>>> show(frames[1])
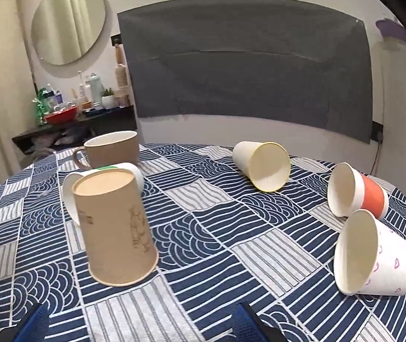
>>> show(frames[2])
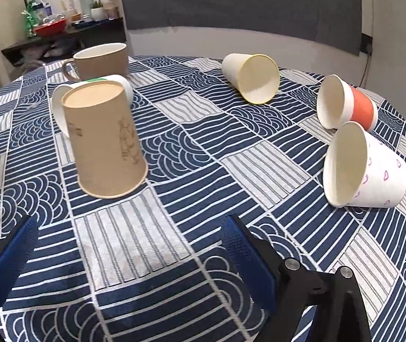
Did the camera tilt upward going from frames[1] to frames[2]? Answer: no
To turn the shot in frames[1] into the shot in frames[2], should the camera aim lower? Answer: yes
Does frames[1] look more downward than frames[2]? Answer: no
